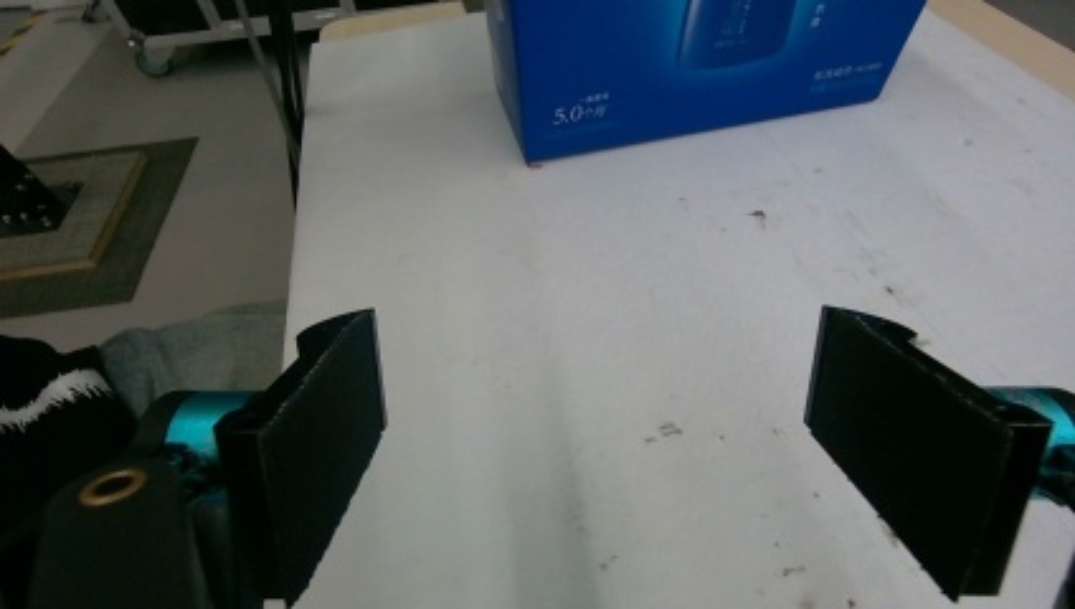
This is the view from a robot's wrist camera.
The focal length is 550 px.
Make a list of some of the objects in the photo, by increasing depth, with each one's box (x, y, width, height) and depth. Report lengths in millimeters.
- blue box: [487, 0, 438, 162], 308 mm
- metal caster wheel: [134, 51, 38, 28], 1750 mm

